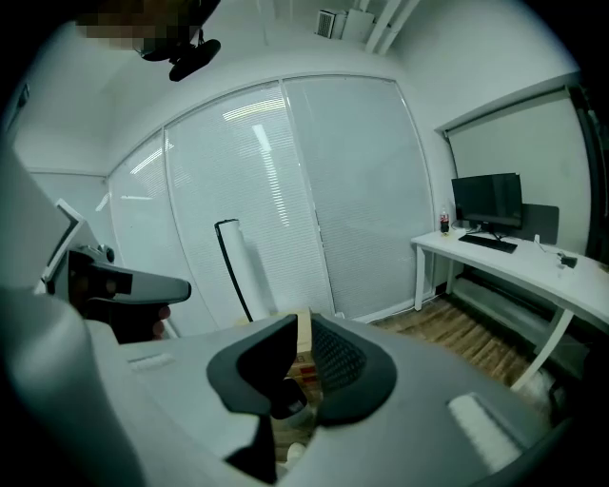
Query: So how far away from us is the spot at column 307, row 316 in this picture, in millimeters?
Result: Depth: 1077 mm.
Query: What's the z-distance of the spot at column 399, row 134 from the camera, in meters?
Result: It's about 0.96 m away.
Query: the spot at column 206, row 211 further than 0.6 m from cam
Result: Yes.
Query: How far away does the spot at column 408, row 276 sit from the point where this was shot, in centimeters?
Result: Close to 122 cm.
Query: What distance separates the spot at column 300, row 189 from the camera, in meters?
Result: It's roughly 1.04 m from the lens.
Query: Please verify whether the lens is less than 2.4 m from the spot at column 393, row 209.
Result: Yes.
